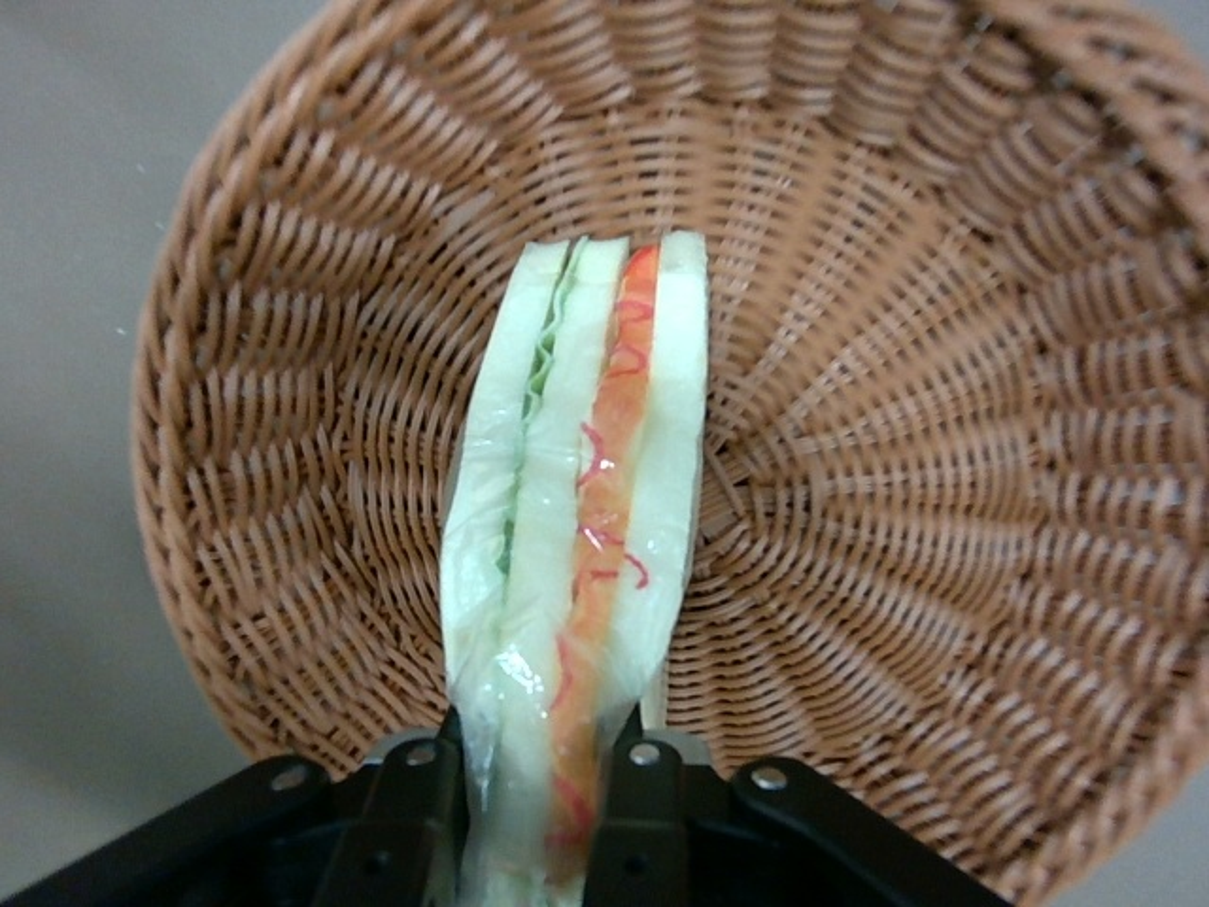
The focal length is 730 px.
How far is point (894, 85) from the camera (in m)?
0.176
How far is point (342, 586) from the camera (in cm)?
23.9
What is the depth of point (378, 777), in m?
0.113
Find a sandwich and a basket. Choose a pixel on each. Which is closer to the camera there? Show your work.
Sandwich: at (588, 492), depth: about 14.3 cm
Basket: at (945, 475), depth: about 21.1 cm
Compare the depths: 14.3 < 21.1
Closer to the camera: sandwich
